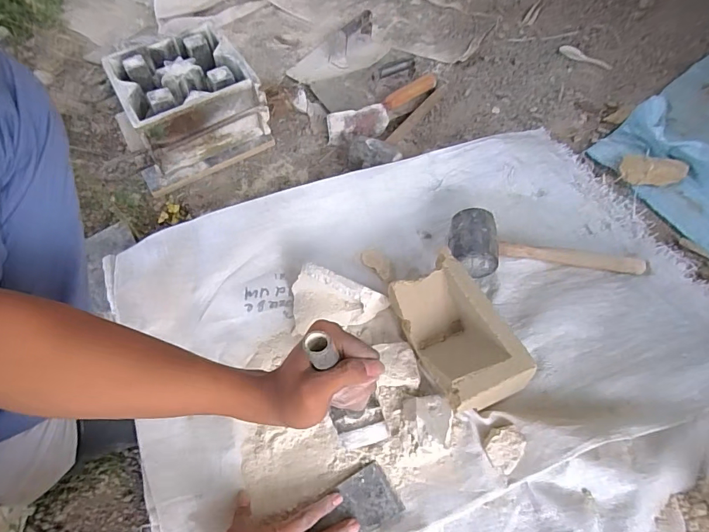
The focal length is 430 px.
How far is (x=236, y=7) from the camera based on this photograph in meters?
1.070

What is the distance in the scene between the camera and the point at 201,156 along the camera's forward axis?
78.8 cm

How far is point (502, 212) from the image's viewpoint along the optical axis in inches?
29.94

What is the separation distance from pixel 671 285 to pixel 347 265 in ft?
1.562

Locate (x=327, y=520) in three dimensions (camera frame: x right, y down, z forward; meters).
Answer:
(-0.034, 0.301, 0.511)

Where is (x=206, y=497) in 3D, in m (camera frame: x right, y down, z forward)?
(-0.185, 0.286, 0.519)

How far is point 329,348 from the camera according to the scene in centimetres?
31.0

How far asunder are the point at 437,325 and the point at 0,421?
1.737ft

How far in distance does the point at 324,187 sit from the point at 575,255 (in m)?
0.411

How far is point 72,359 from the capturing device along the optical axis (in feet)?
1.041

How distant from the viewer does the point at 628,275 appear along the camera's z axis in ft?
2.298

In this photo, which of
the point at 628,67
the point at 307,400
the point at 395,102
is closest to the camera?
the point at 307,400

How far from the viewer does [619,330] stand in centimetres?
64.4

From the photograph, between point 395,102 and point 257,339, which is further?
point 395,102

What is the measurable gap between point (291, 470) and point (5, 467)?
325mm

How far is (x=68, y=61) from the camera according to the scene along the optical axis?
949 millimetres

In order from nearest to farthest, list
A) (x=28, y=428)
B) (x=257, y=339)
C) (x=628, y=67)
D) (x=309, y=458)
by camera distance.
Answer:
(x=28, y=428) → (x=309, y=458) → (x=257, y=339) → (x=628, y=67)

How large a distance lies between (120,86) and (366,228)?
19.77 inches

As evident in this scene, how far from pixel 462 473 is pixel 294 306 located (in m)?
0.315

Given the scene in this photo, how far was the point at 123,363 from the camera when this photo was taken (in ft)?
1.088

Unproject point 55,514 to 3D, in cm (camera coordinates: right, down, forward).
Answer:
(-36.4, 30.2, 49.5)

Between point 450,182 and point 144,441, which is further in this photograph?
point 450,182

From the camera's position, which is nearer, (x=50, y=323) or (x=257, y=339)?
(x=50, y=323)
